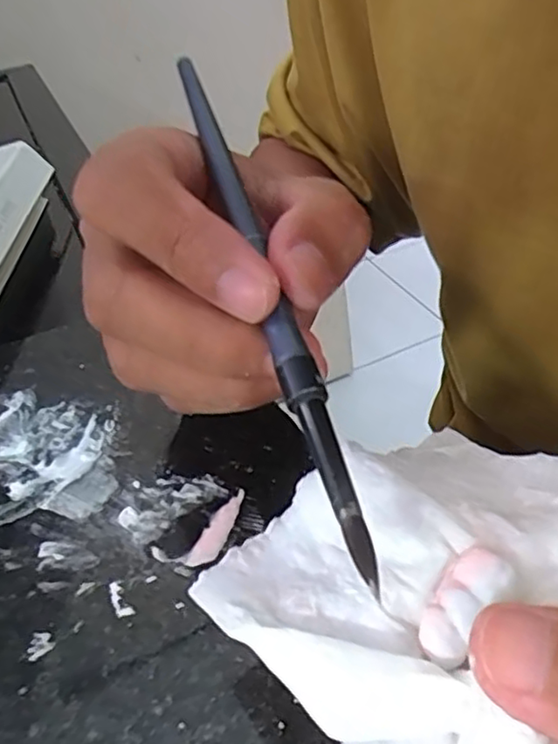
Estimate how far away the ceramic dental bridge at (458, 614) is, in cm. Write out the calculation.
Opposite edges: (496, 554), (428, 656)
Physical size across the view ≈ 2.3 cm
Size in pixels = √((496 - 428)² + (656 - 554)²) = 123 px
Focal length ≈ 650 px
Depth = focal length × physical size / size in pixels = 650 × 2.3 / 123 = 12.2 cm
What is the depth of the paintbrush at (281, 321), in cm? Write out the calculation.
Opposite edges: (195, 69), (371, 591)
Physical size across the view ≈ 12.9 cm
Size in pixels = √((371 - 195)² + (591 - 69)²) = 551 px
Depth = focal length × physical size / size in pixels = 650 × 12.9 / 551 = 15.2 cm
